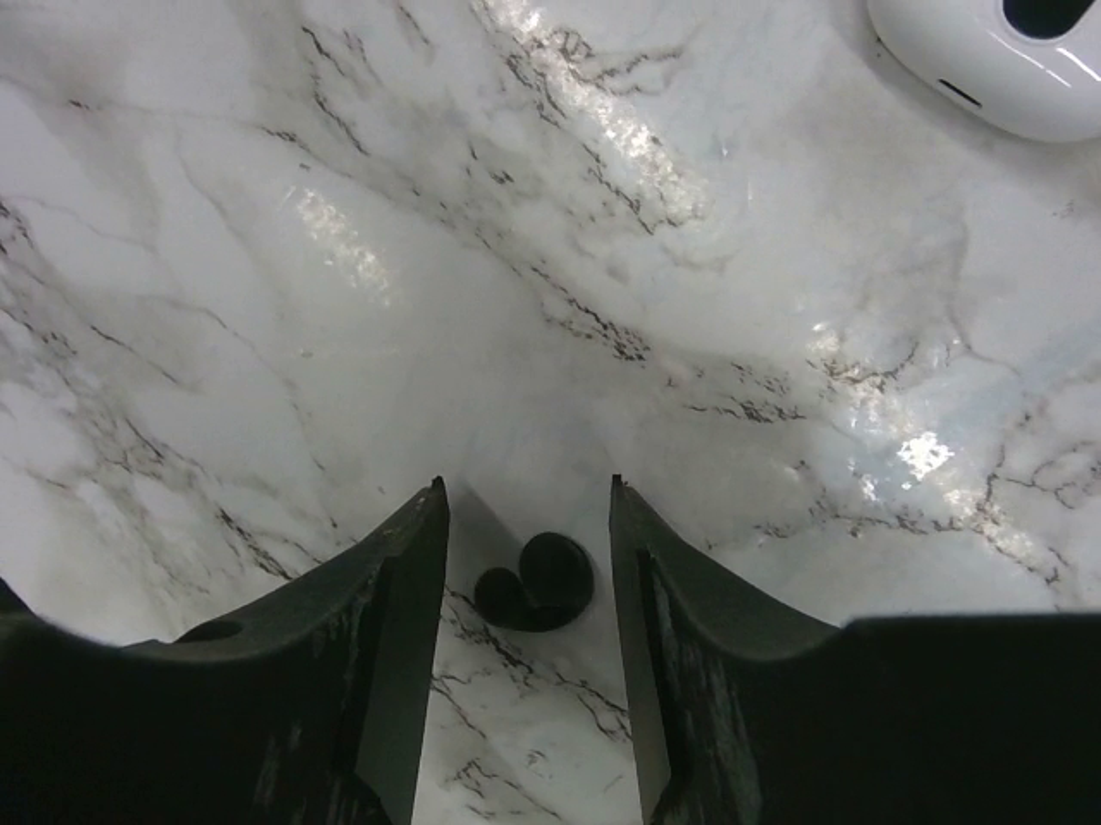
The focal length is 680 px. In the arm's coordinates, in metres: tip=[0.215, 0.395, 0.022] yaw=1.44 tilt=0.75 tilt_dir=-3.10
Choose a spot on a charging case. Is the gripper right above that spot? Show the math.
Charging case: at (1019, 61)
Going straight down, the gripper lands at: (533, 497)
Offset right in the picture ≈ 0.086 m
Offset up in the picture ≈ 0.081 m
Picture right, in the arm's axes = (cos(yaw), sin(yaw)) = (cos(1.44), sin(1.44)) = (0.130, 0.991)
Picture up, in the arm's axes = (-sin(yaw), cos(yaw)) = (-0.991, 0.130)
Move = offset right * picture right + offset up * picture up = 0.086 * (0.130, 0.991) + 0.081 * (-0.991, 0.130) = (-0.069, 0.096) m
Target = tip + move = (0.215, 0.395) + (-0.069, 0.096) = (0.146, 0.491) m
Length of the move = sqrt((-0.069)^2 + 0.096^2) = 0.118 m
Lined up (within 0.02 m)? 0.118 >= 0.02, so no
